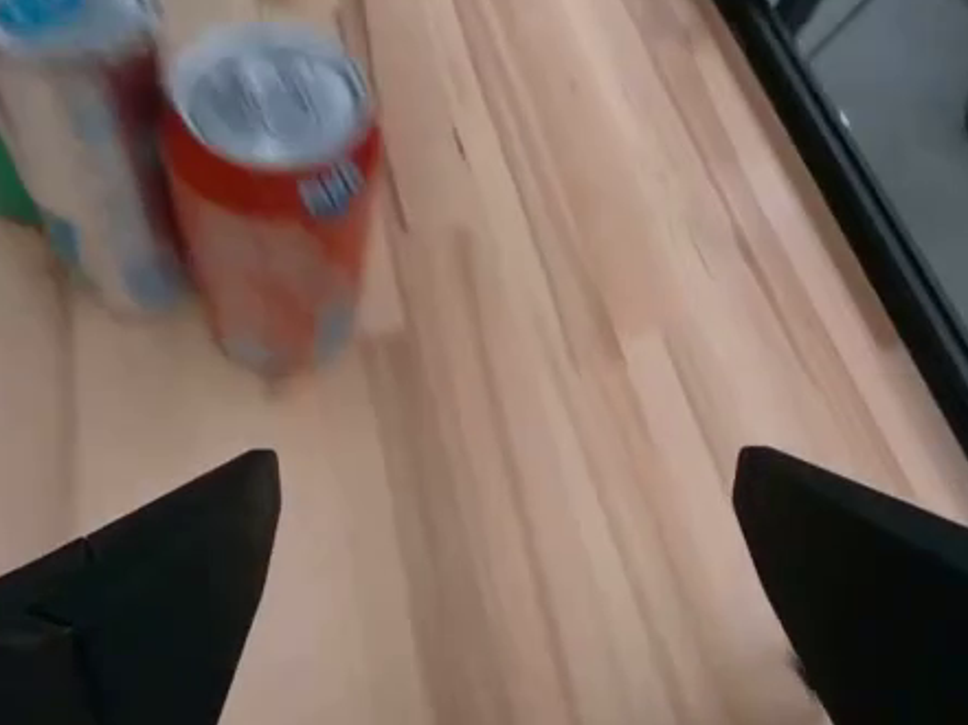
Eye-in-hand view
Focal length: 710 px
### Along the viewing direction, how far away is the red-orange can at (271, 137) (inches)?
Somewhere near 7.7 inches.

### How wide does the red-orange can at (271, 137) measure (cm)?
It measures about 6.0 centimeters.

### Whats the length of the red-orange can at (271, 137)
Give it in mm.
Roughly 126 millimeters at its longest.

